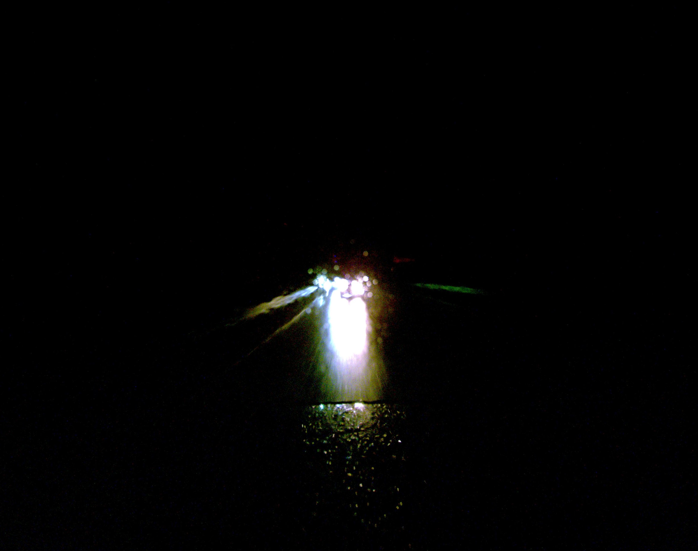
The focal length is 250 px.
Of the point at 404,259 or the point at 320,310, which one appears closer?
the point at 320,310

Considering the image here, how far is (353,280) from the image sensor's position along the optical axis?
73.1 ft

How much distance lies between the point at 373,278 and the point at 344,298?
5550cm

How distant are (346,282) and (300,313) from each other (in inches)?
331

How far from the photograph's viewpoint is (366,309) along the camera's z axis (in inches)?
490

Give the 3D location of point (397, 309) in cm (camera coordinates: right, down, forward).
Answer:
(228, 151, 1196)

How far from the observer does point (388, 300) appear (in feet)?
52.3

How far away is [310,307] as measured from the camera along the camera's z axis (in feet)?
44.9

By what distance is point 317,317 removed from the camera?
33.9 feet

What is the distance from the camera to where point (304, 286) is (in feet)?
138

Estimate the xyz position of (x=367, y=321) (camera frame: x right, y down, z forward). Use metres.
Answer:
(0.64, 1.61, 9.21)

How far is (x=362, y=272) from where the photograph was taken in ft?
66.9

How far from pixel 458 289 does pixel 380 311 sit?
6219 millimetres

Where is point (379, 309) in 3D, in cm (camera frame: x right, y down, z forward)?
(146, 156, 1229)

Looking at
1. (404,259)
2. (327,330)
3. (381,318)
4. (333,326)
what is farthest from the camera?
(404,259)

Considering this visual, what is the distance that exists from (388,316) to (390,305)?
12.0 feet

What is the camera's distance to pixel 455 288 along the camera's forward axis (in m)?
15.4

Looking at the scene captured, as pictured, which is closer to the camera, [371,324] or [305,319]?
[371,324]

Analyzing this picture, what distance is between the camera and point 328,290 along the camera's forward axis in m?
30.4

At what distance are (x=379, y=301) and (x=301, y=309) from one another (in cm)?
566

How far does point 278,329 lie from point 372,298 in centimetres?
1120

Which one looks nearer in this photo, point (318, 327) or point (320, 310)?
point (318, 327)

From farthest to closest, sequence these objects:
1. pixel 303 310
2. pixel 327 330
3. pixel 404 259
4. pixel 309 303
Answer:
1. pixel 404 259
2. pixel 309 303
3. pixel 303 310
4. pixel 327 330
